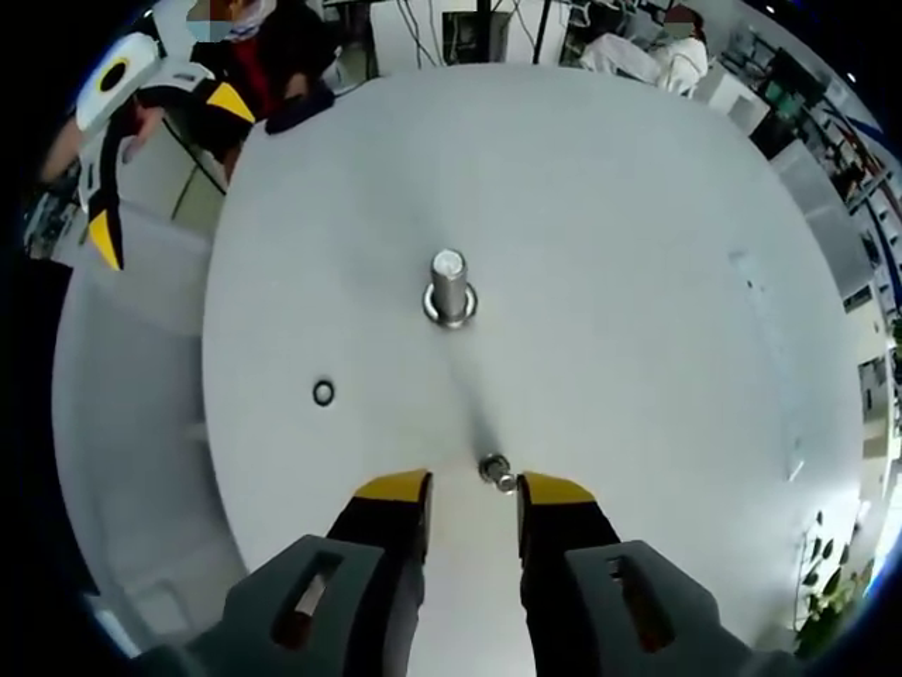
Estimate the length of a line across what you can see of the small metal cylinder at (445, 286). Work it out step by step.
Actual size ≈ 1.8 cm
Endpoints: (433, 287), (467, 285)
Apparent size = √((467 - 433)² + (287 - 285)²) = 34 px
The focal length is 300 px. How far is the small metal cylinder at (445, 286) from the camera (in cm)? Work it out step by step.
Distance = focal length × actual size / apparent size = 300 × 1.8 / 34 = 15.9 cm
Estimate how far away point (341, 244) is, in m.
0.23
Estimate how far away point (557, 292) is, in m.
0.21
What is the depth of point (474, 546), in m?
0.17
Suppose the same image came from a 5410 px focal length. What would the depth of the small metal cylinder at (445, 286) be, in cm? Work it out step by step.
Distance = focal length × actual size / apparent size = 5410 × 1.8 / 34 = 286.4 cm
